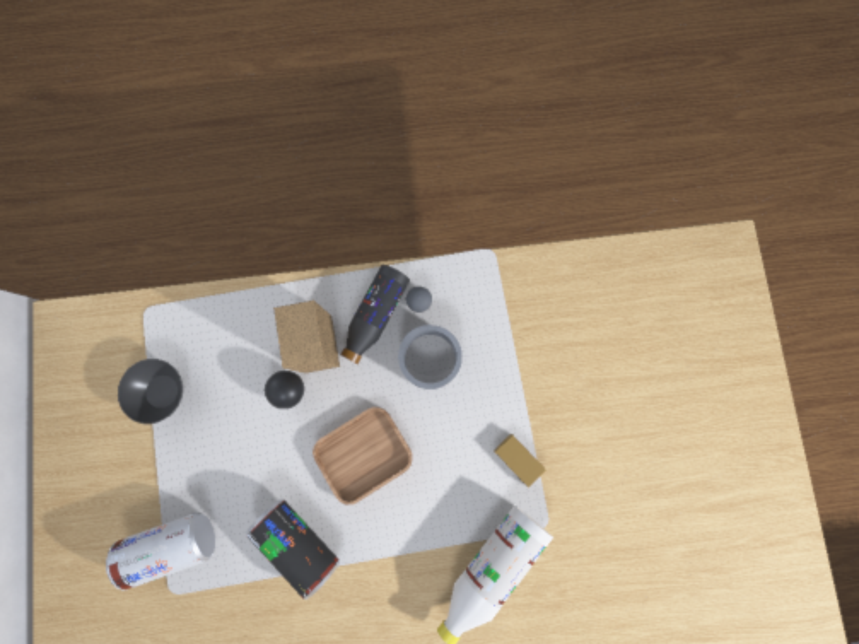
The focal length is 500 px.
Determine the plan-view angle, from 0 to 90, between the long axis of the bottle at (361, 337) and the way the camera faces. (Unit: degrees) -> 26
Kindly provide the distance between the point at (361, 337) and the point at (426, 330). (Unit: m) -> 0.09
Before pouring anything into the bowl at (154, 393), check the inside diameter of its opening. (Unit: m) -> 0.09
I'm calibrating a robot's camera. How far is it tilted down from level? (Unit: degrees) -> 81
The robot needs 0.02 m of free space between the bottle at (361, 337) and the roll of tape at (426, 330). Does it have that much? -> yes
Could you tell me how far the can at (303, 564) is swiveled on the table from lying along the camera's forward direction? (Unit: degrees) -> 46
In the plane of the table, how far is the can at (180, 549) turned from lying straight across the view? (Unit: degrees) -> 19
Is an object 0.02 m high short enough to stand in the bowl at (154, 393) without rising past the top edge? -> yes
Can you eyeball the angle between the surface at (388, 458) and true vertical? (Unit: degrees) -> 90
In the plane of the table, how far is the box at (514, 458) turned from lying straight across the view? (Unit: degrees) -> 47
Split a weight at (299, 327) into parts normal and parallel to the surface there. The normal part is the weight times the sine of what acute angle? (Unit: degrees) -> 90
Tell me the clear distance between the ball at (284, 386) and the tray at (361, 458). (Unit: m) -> 0.06
